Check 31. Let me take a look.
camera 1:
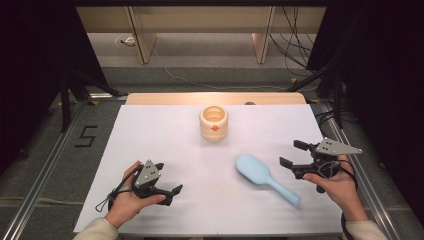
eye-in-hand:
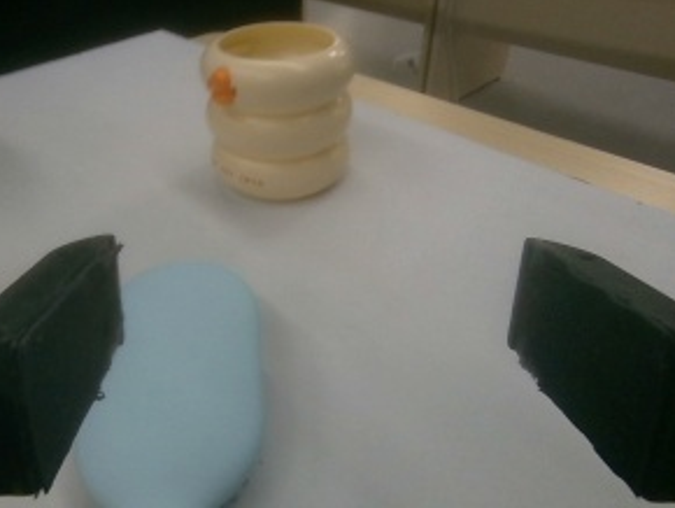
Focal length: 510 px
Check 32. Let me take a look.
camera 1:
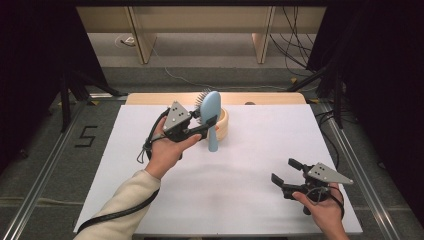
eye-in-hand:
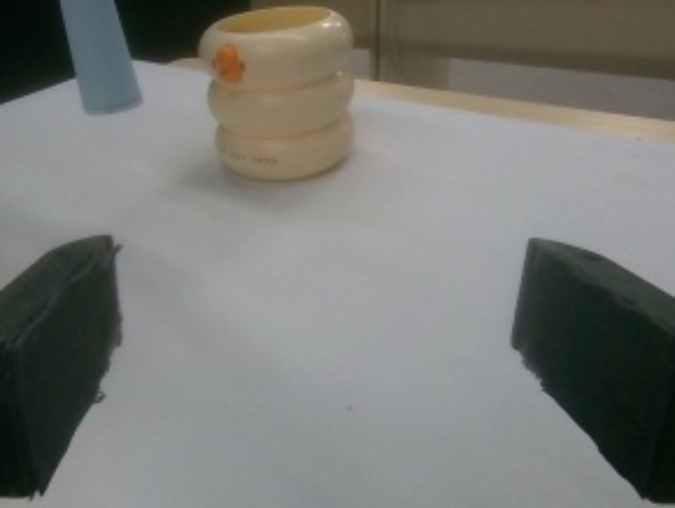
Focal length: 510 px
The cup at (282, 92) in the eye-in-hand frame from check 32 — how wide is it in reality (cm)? Roughly 9.6 cm.
